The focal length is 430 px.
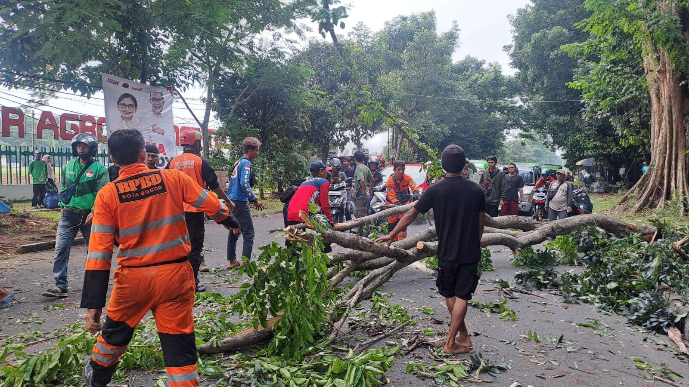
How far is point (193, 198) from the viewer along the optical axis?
8.89 ft

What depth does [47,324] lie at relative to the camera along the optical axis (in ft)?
14.2

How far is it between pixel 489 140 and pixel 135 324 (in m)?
39.1

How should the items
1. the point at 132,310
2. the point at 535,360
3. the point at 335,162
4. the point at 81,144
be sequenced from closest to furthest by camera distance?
the point at 132,310 → the point at 535,360 → the point at 81,144 → the point at 335,162

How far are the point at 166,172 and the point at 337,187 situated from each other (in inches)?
320

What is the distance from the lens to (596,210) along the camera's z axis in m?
16.2

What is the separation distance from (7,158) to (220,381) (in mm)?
15270

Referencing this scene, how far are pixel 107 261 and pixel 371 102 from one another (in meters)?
4.62

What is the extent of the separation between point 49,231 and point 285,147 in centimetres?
1060

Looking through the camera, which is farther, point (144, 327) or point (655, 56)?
point (655, 56)

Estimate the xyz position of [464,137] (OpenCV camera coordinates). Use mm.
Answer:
(10278, -4762, 36312)

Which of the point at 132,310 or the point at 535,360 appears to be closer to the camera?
the point at 132,310

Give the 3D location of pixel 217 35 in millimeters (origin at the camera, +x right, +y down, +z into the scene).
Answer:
(-2644, -3309, 8867)

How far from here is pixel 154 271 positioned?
8.13ft

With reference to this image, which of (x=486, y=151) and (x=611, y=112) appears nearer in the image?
(x=611, y=112)

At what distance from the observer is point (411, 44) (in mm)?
31875

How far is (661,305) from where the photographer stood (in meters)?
4.45

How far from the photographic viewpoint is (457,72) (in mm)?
40531

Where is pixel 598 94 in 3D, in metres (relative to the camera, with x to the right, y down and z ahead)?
(8.69, -3.38, 14.55)

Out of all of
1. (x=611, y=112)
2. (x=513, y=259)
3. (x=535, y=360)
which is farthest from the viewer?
(x=611, y=112)

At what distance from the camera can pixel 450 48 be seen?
32594mm

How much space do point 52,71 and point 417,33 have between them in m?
27.1

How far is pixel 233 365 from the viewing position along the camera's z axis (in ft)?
10.7
